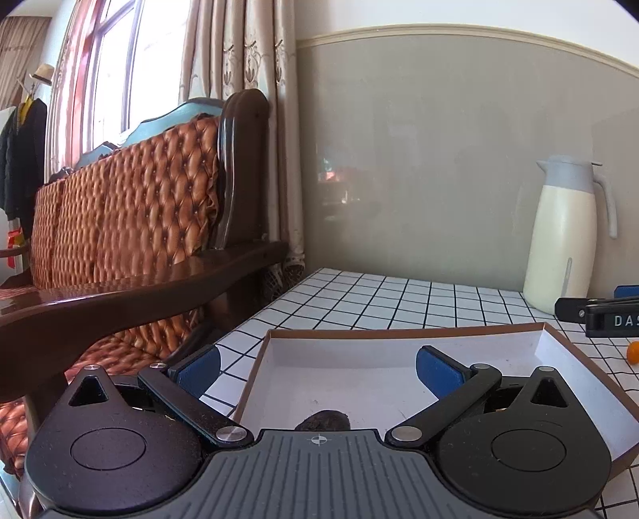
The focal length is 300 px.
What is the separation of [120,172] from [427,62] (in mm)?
821

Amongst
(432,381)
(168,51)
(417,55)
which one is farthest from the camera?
(168,51)

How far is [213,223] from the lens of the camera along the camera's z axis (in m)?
0.541

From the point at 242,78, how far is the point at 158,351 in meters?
0.665

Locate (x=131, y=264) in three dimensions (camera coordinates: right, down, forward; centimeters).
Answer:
(-44.6, -2.7, 61.2)

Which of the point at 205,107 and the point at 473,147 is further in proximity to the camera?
the point at 205,107

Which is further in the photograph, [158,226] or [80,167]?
[80,167]

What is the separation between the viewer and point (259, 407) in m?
0.231

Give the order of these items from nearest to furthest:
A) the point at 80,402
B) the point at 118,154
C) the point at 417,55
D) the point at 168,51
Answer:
the point at 80,402 < the point at 417,55 < the point at 118,154 < the point at 168,51

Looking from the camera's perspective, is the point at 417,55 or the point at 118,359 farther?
the point at 118,359

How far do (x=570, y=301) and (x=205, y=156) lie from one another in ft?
2.013

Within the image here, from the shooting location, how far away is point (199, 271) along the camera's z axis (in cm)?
41.5

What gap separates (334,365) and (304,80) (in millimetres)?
628

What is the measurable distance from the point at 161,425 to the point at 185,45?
904 millimetres

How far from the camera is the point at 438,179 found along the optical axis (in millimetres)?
553

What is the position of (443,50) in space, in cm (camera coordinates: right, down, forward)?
(26.1, -47.5, 45.7)

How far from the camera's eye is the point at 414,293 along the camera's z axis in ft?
1.694

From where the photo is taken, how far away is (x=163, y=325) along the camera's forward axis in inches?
22.50

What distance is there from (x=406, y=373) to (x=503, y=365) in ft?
0.392

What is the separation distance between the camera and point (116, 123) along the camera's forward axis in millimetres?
1110

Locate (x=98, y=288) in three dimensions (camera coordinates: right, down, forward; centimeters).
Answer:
(-26.7, 1.6, 28.9)

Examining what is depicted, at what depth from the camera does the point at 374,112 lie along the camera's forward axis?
0.563m

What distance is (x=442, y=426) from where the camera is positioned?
0.062 meters
